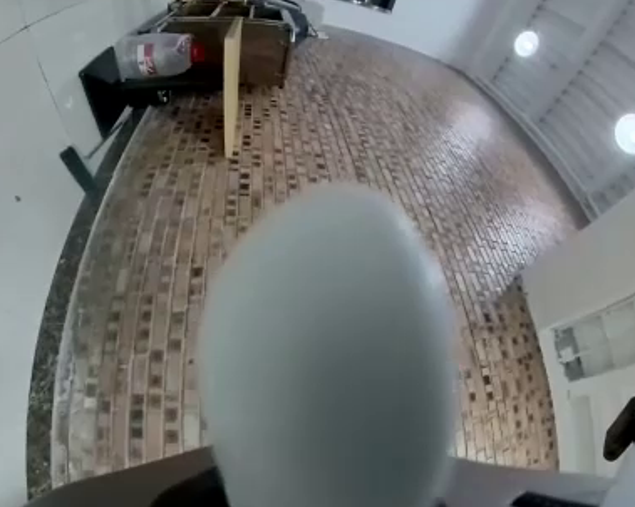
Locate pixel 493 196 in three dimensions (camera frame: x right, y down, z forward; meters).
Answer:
(1.391, -0.492, 1.864)

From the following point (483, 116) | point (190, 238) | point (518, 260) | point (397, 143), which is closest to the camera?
point (190, 238)

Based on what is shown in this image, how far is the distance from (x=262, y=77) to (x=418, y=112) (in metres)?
1.521

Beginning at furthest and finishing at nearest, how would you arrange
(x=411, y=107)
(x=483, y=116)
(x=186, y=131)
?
(x=483, y=116), (x=411, y=107), (x=186, y=131)

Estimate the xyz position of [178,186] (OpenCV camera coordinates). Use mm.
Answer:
(-646, -340, 1104)

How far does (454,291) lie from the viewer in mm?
1183

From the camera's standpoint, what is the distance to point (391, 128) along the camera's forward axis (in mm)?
1953

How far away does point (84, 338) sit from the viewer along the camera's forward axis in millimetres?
633

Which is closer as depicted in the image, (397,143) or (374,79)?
(397,143)

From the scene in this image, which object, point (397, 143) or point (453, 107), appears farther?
point (453, 107)

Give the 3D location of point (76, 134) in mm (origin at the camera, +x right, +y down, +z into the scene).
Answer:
(-1039, -596, 821)

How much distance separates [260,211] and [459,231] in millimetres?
1147

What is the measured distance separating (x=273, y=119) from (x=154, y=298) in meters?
1.355

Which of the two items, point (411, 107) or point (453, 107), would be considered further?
point (453, 107)

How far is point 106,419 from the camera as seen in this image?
52.2 centimetres

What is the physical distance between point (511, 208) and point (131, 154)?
8.794 feet

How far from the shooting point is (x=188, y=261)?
0.907 m

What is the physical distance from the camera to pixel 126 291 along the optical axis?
0.772 meters

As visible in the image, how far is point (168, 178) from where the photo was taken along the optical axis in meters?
1.119

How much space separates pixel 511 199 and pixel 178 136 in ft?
8.330

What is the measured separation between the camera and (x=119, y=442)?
19.56 inches

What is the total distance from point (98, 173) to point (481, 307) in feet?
6.799

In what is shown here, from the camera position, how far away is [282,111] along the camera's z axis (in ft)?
5.559
